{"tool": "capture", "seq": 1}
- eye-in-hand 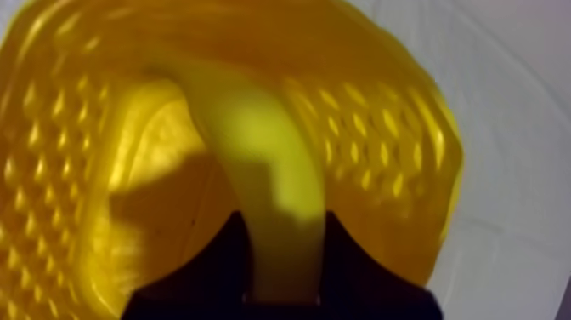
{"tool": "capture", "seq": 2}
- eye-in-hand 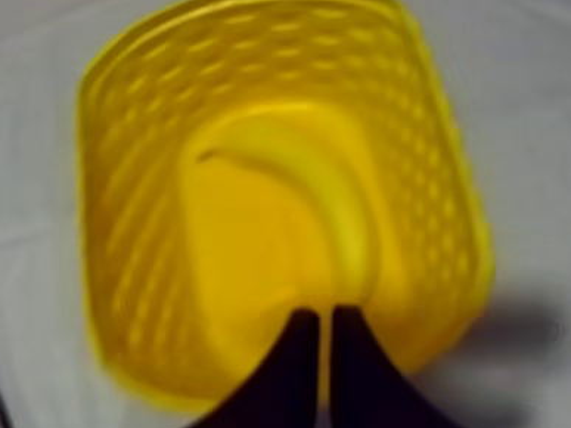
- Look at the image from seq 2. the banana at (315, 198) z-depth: 348mm
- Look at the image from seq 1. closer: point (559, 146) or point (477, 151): point (477, 151)
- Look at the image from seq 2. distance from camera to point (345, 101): 360mm
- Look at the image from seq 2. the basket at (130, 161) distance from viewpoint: 312mm
